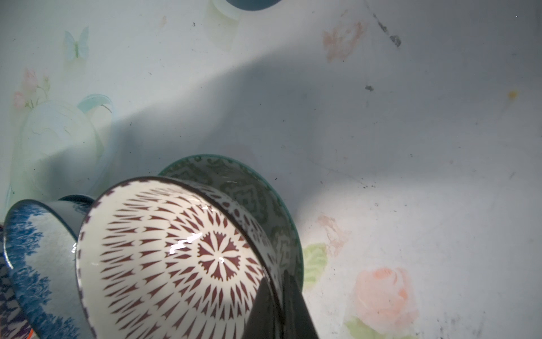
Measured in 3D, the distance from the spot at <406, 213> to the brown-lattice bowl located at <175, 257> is 165 mm.
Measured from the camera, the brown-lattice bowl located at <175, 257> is 129 mm away.
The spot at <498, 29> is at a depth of 118 mm.
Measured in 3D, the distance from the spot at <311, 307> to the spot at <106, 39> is 330 mm.
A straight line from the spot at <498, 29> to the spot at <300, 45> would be 123 mm long.
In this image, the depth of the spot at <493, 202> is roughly 124 mm.
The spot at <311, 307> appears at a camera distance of 162 mm.
